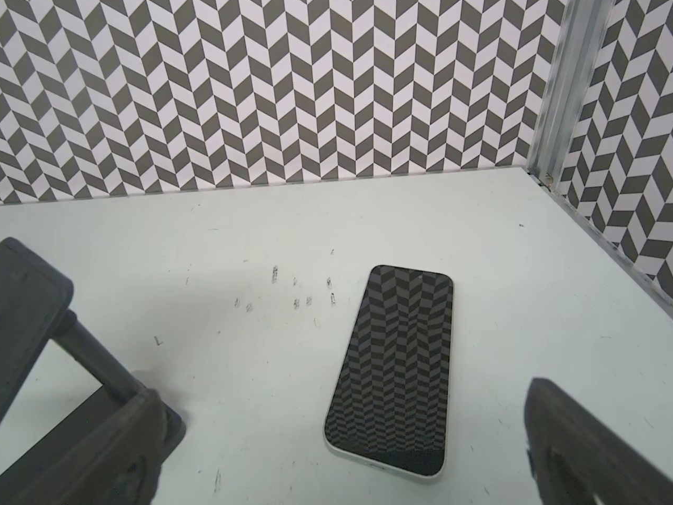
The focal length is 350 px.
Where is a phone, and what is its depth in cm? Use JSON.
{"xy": [385, 422], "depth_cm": 21.7}
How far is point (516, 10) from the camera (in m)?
0.398
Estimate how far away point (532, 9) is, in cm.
39.9
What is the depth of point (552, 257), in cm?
34.5
